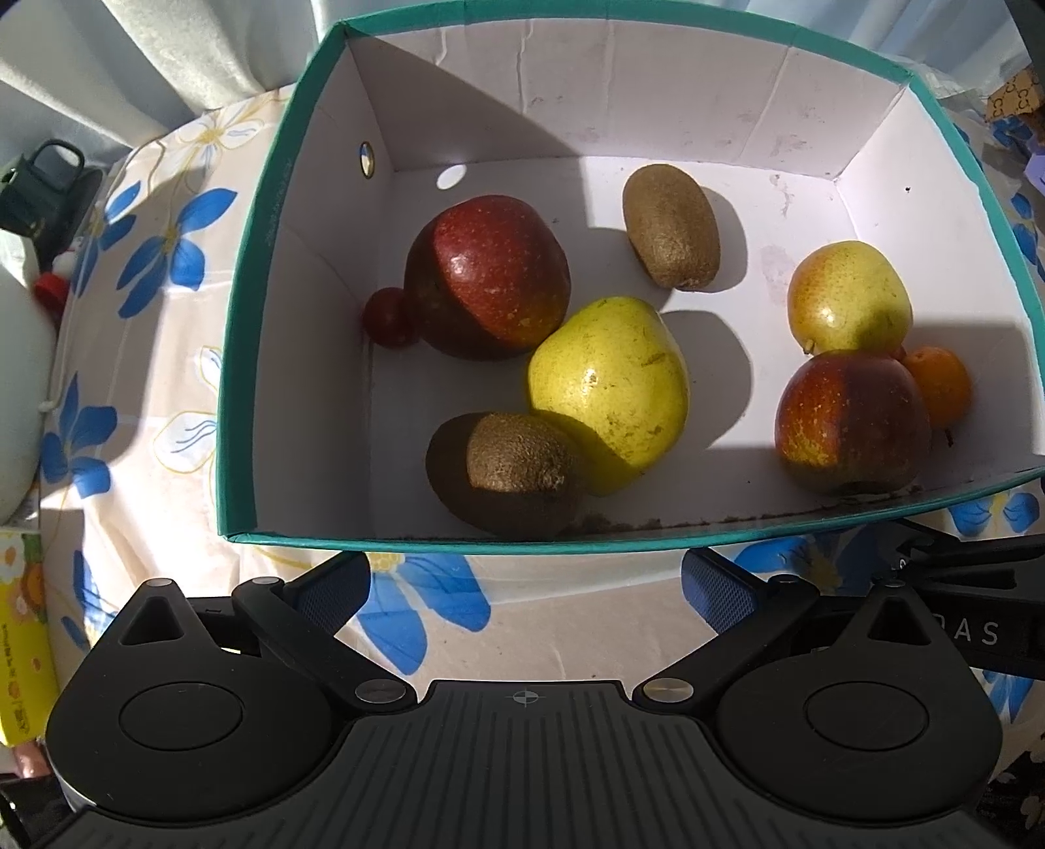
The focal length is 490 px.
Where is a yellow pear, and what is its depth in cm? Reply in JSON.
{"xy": [607, 379], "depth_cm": 15.4}
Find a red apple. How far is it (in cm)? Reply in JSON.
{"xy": [488, 272], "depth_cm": 15.6}
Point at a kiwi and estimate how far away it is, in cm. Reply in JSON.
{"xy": [669, 219], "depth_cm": 19.1}
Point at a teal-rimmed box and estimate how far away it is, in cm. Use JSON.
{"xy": [814, 142], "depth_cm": 20.9}
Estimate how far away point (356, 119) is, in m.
0.183
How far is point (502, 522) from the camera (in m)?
0.146
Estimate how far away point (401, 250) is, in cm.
23.1
